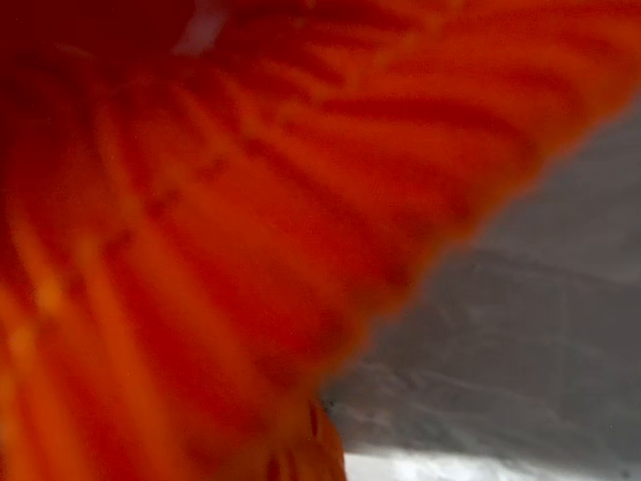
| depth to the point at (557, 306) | 0.07 metres |
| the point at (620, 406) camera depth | 0.07 metres |
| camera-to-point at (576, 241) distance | 0.06 metres |
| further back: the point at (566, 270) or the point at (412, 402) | the point at (412, 402) |
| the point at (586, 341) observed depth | 0.07 metres |
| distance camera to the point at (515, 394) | 0.08 metres |
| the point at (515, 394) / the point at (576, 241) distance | 0.03 metres |
